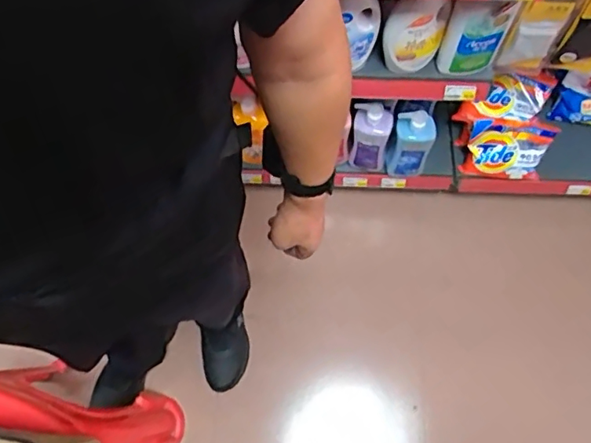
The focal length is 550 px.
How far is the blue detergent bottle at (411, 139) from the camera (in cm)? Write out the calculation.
Edges: (421, 109), (400, 177)
True span ≈ 16.6 cm
Apparent span = √((421 - 400)² + (177 - 109)²) = 71 px
Distance = focal length × true span / apparent span = 550 × 16.6 / 71 = 128.6 cm
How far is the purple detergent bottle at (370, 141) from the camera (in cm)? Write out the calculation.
Edges: (375, 101), (366, 172)
True span ≈ 16.5 cm
Apparent span = √((375 - 366)² + (172 - 101)²) = 72 px
Distance = focal length × true span / apparent span = 550 × 16.5 / 72 = 126.0 cm
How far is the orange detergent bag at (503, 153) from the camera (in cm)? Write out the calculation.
Edges: (457, 145), (558, 133)
True span ≈ 25.3 cm
Apparent span = √((558 - 457)² + (145 - 133)²) = 102 px
Distance = focal length × true span / apparent span = 550 × 25.3 / 102 = 136.4 cm
